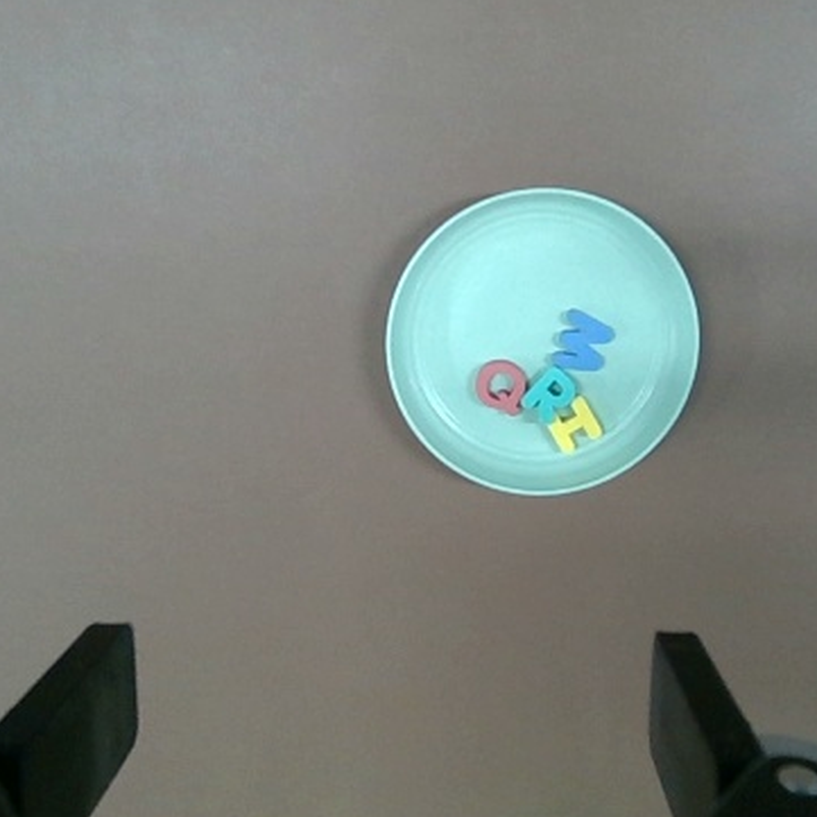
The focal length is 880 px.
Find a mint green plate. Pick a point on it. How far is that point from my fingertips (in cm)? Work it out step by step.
Where the fingertips would meet: at (395, 676), depth ≈ 16.4 cm
Mint green plate: at (492, 284), depth ≈ 57.3 cm
Forward = object depth - fingertip depth = 57.3 - 16.4 = 40.9 cm
Right of the fingertips ≈ 3.7 cm
Down from the fingertips ≈ -10.2 cm
Total distance = √(forward² + right² + down²) = √(40.9² + 3.7² + (-10.2)²) = 42.3 cm
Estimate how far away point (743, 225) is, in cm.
57.2
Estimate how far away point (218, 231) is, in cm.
56.7
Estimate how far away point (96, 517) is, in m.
0.604
